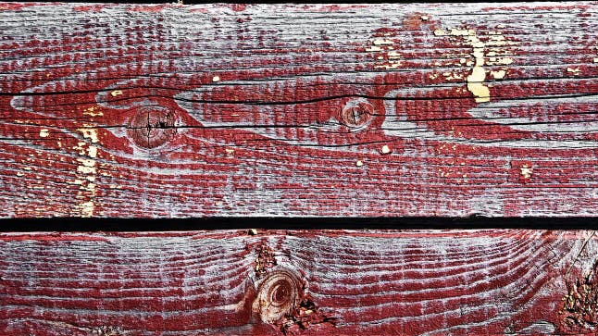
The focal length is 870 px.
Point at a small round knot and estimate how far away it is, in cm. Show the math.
Position in the image: (277, 297)
Edge pixels: (265, 322), (288, 272)
Apparent size = √((288 - 265)² + (322 - 272)²) = 55 px
Actual size ≈ 4.5 cm
Depth = focal length × actual size / apparent size = 870 × 4.5 / 55 = 71.2 cm
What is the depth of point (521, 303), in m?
0.715
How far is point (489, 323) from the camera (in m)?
0.713
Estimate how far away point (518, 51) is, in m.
0.721
